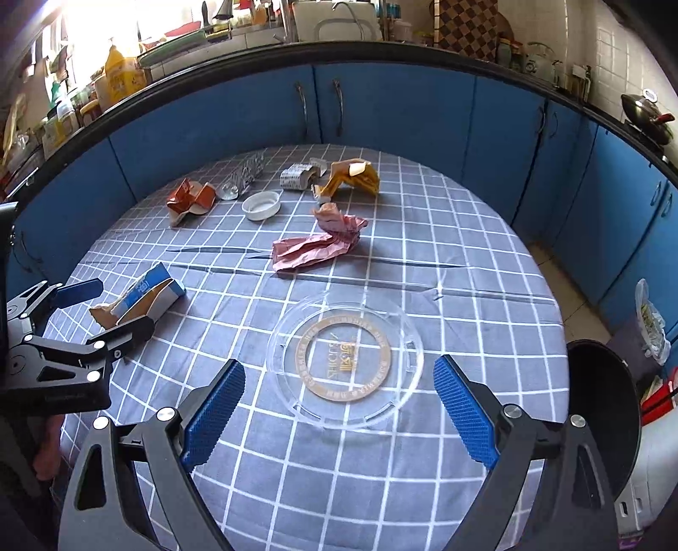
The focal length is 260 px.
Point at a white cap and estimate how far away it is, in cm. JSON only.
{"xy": [262, 204], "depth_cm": 26.3}
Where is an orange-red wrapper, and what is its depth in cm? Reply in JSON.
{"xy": [188, 199], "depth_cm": 26.0}
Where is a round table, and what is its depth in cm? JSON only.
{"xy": [487, 263], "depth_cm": 19.4}
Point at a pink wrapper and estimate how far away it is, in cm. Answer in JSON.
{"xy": [318, 246], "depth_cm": 21.1}
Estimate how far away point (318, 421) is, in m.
0.130
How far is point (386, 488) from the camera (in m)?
0.103
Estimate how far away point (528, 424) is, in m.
0.058
